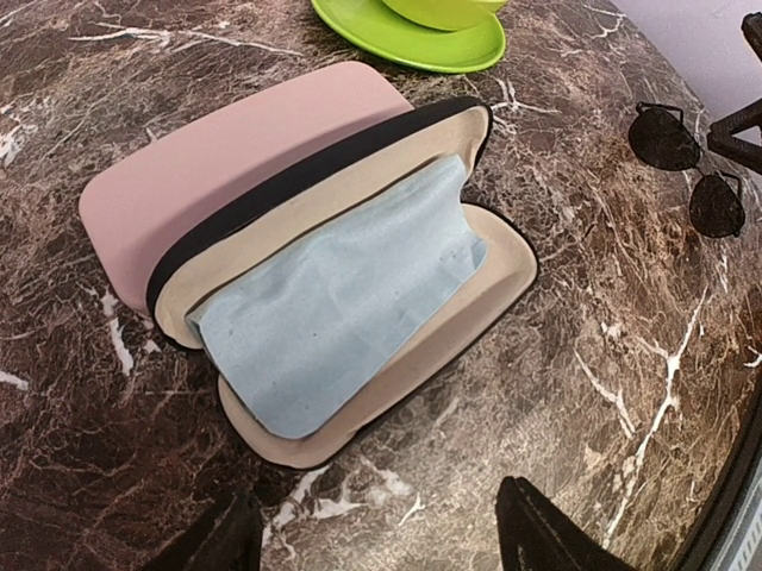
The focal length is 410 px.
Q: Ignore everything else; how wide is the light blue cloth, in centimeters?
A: 6.1
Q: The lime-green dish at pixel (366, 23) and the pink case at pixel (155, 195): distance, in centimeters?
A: 19.5
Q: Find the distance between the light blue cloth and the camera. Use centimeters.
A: 15.9
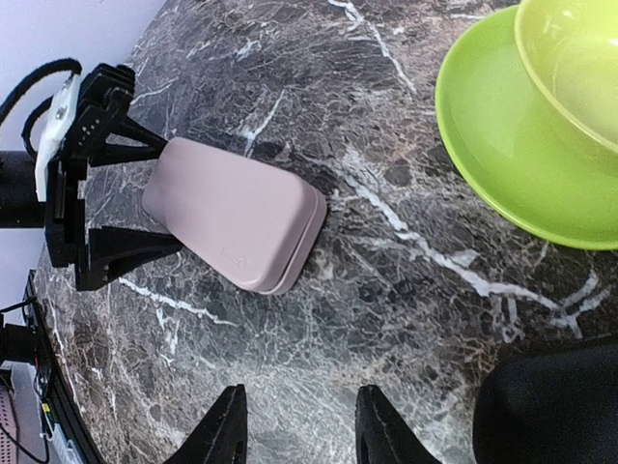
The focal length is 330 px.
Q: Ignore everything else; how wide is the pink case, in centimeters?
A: 6.8
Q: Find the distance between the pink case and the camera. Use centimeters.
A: 18.8
